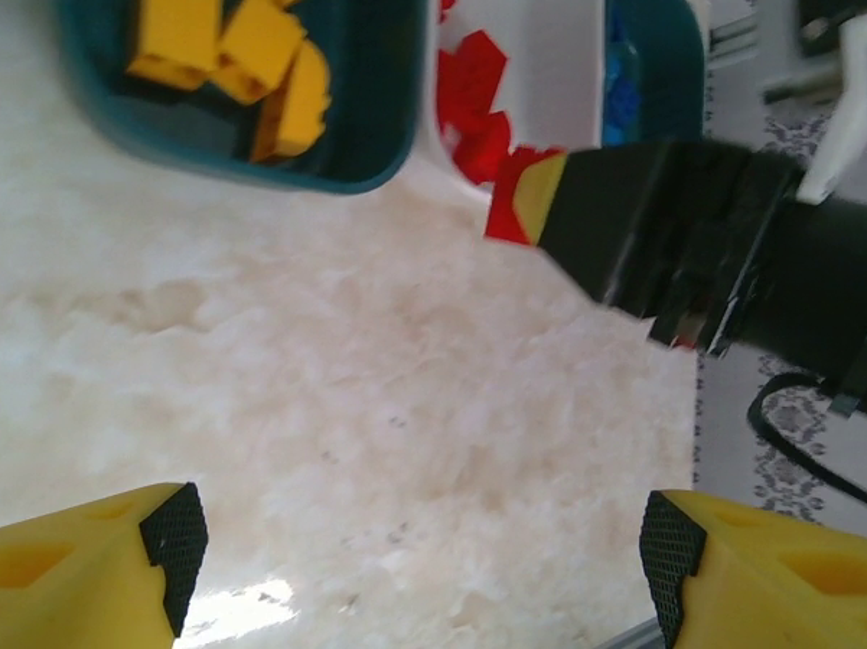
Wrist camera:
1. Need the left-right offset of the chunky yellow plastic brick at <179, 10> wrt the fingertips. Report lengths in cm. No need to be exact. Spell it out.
left: eleven centimetres
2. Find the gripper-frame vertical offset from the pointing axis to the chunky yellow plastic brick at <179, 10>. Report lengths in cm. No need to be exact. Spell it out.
up: eight centimetres
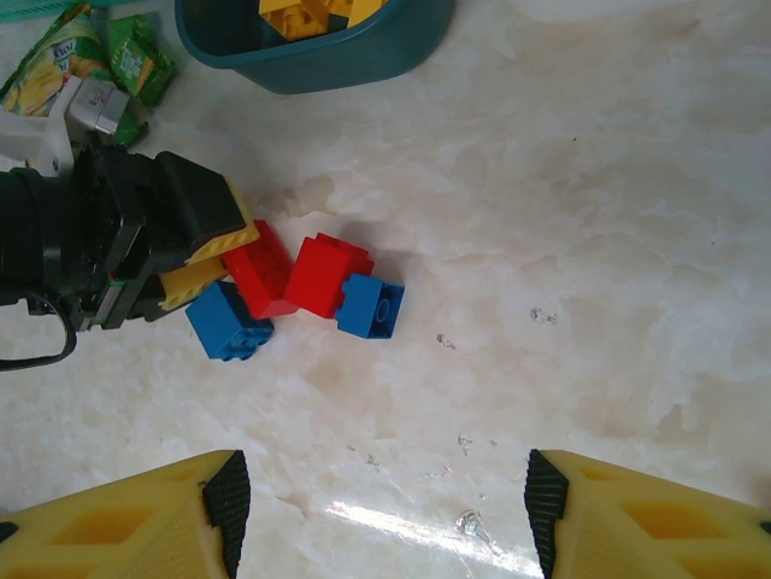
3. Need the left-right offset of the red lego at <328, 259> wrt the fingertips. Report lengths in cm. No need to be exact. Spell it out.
left: three centimetres
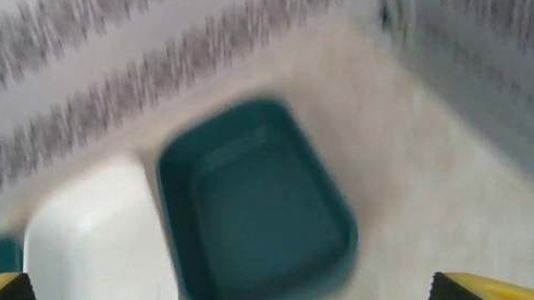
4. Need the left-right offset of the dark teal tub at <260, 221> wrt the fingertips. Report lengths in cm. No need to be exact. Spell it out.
right: three centimetres
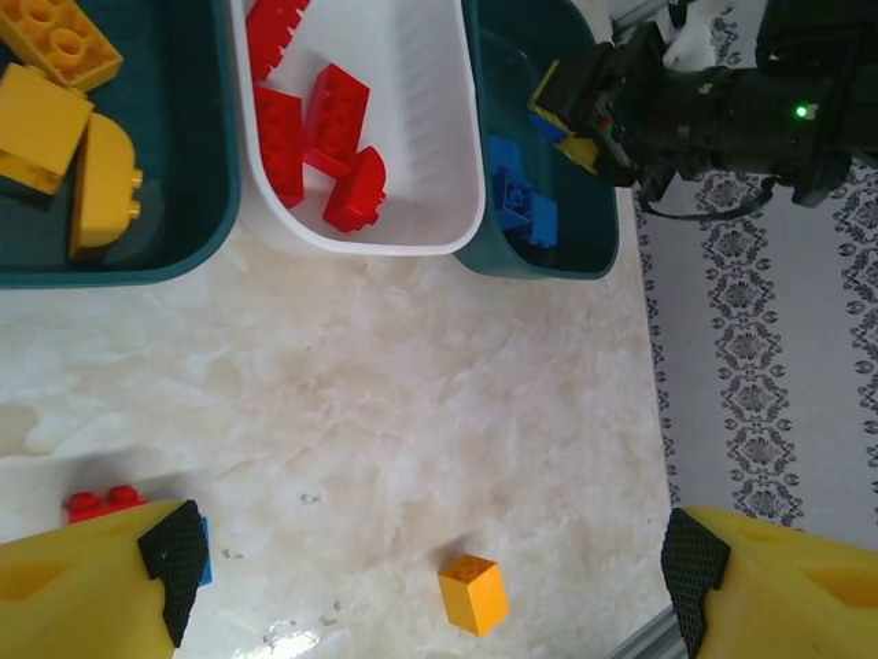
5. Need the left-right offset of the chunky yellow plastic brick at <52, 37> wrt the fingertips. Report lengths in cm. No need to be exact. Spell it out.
left: eighteen centimetres
